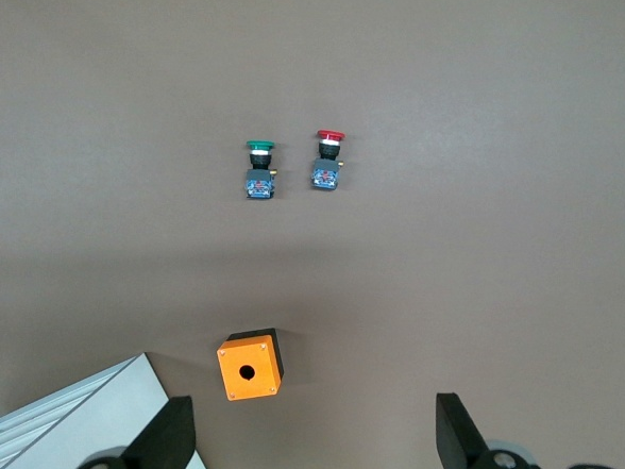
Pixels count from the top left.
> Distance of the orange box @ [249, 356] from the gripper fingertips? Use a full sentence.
Measured at the fingertips, my distance to the orange box @ [249, 356] is 43.8 cm.
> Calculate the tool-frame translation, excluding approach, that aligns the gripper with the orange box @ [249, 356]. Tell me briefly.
It's 11.6 cm to the left and 13.5 cm down.
